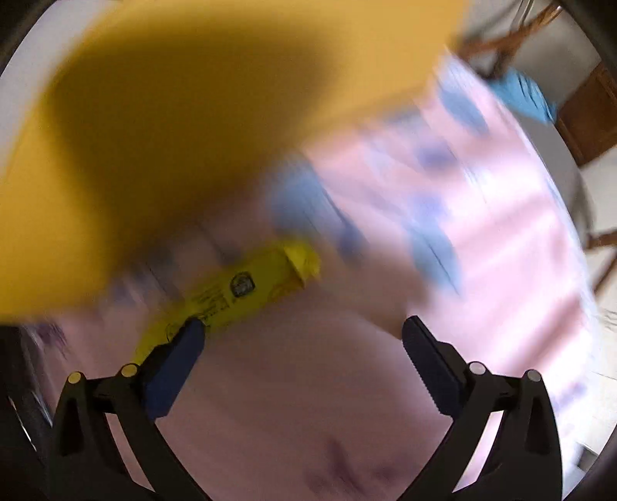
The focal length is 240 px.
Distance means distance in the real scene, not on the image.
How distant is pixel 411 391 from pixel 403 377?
12mm

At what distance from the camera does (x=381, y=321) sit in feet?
0.41

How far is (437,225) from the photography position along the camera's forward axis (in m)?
0.13

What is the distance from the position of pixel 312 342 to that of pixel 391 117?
0.15 metres

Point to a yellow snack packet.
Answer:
[239, 292]

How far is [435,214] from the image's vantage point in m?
0.13

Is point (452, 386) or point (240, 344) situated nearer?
point (452, 386)

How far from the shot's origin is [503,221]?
0.382 feet

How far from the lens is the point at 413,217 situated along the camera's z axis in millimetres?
129

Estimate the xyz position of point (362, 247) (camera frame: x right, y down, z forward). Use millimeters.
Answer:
(32, -3, 132)

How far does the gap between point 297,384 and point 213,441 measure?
9.5cm

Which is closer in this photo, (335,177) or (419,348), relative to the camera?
(419,348)

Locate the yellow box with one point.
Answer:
(192, 115)

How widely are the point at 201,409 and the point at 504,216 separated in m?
0.26

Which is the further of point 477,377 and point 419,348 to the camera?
point 419,348

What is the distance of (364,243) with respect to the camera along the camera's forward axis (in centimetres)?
13.2

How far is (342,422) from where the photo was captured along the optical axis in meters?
0.12

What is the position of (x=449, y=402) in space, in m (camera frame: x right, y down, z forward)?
(0.051, 0.053, 0.060)

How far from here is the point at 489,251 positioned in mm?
117
